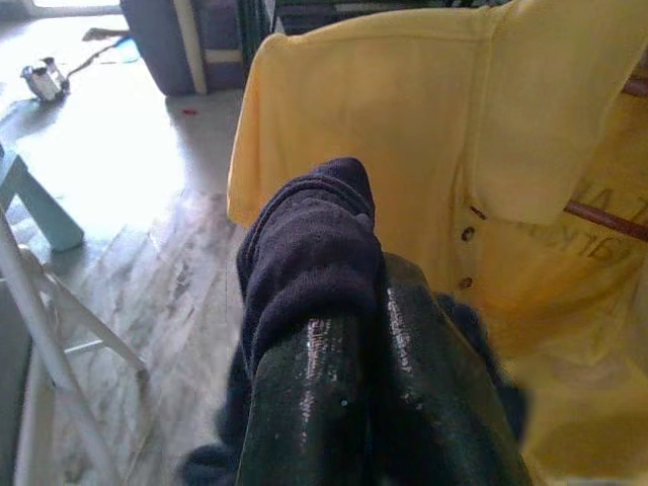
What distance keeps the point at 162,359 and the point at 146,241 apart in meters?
0.337

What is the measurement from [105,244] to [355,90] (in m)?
0.977

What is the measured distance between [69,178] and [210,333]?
0.692 m

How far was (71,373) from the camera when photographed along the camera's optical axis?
46.6cm

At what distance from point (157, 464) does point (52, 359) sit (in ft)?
1.297

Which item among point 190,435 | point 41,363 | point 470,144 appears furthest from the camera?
point 190,435

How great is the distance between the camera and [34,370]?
44.7cm

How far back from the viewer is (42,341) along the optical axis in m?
0.431

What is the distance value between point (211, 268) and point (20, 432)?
0.614 meters

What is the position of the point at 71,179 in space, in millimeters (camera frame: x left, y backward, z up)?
(740, -1186, 184)

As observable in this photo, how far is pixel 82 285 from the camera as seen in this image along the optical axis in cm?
95.4

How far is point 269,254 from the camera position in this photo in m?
0.074

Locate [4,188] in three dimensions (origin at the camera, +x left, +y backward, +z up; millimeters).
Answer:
(612, -778, 103)

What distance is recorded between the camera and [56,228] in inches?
38.22

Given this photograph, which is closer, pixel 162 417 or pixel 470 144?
pixel 470 144

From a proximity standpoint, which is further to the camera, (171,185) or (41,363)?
(171,185)

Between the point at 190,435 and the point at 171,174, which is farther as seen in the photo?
the point at 171,174

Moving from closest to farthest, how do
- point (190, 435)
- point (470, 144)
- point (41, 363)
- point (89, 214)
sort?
1. point (470, 144)
2. point (41, 363)
3. point (190, 435)
4. point (89, 214)

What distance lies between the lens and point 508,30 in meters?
0.201

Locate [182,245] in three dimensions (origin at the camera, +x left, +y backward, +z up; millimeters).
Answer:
(367, -1047, -6)

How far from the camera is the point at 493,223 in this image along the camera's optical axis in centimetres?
27.7

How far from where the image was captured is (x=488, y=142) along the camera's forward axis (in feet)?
0.764

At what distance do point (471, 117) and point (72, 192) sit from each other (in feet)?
3.998
